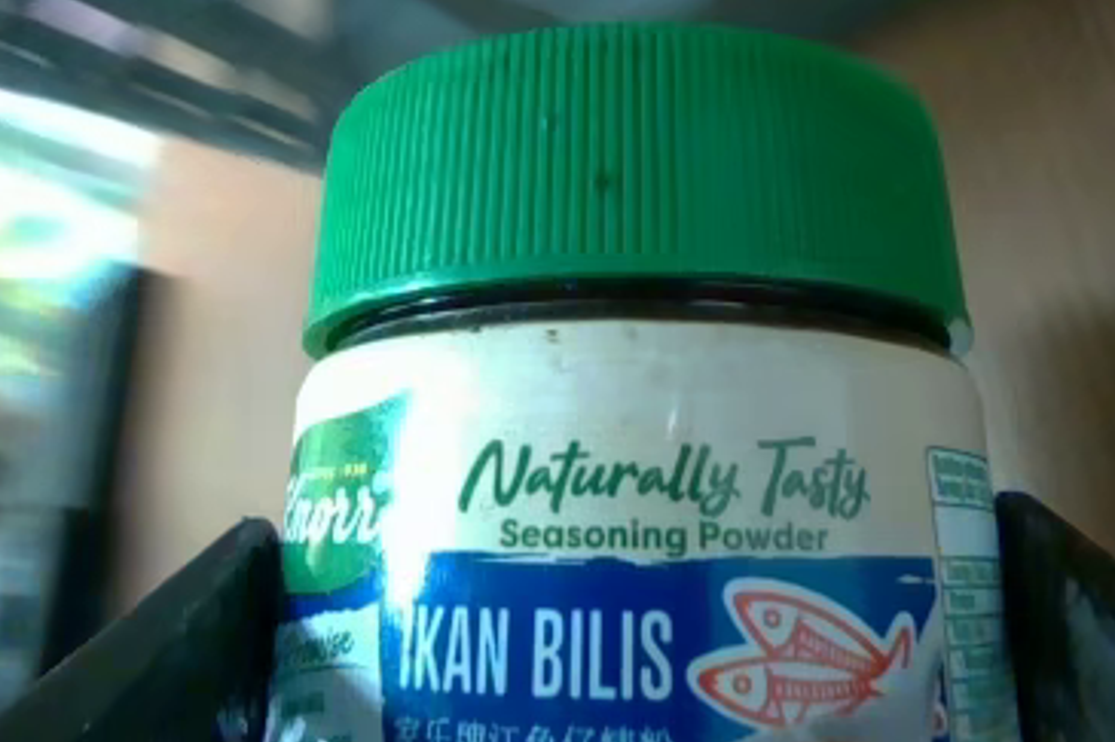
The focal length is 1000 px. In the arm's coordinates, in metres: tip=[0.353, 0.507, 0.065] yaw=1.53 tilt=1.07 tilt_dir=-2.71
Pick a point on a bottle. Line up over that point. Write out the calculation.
Bottle: pixel (643, 548)
Where the gripper would land: (615, 600)
Offset right in the image ≈ 0.021 m
Offset up in the image ≈ 0.000 m
Image right, in the arm's axes = (cos(yaw), sin(yaw)) = (cos(1.53), sin(1.53)) = (0.041, 0.999)
Image up, in the arm's axes = (-sin(yaw), cos(yaw)) = (-0.999, 0.041)
Move = offset right · image right + offset up · image up = 0.021 · (0.041, 0.999) + 0.000 · (-0.999, 0.041) = (0.001, 0.021) m
Goal = tip + move = (0.353, 0.507) + (0.001, 0.021) = (0.354, 0.528) m
Length of the move = √(0.001² + 0.021²) = 0.021 m
Already lined up (within 0.02 m)? 0.021 ≥ 0.02, so no
